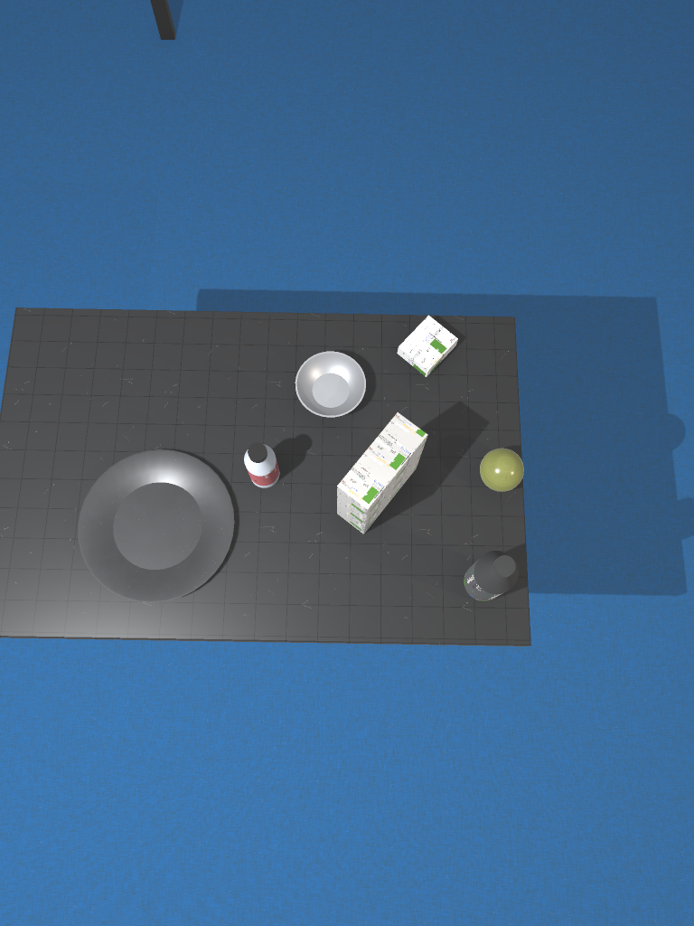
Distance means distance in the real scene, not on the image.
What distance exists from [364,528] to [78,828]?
1.36m

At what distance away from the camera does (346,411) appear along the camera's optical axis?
1.35 m

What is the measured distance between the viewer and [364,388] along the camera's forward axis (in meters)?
1.36

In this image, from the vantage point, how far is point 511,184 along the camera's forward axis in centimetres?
260.5

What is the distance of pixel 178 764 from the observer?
209.2 centimetres

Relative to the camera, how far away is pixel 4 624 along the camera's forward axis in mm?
1273

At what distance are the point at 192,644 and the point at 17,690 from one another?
48.7 cm

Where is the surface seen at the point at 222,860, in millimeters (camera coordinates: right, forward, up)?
(-323, 2028, -1033)

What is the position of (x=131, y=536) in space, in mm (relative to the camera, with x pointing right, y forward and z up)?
(-362, 1311, -124)

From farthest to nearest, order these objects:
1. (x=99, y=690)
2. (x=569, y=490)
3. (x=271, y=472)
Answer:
(x=569, y=490), (x=99, y=690), (x=271, y=472)

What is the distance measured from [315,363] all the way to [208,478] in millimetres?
278

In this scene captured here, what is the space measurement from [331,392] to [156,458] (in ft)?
1.06

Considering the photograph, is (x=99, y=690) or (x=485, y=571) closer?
(x=485, y=571)

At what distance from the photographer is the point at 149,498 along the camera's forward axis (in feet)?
4.36

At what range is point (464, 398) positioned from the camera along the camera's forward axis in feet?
4.56

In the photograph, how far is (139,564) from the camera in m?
1.30

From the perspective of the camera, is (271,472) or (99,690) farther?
(99,690)
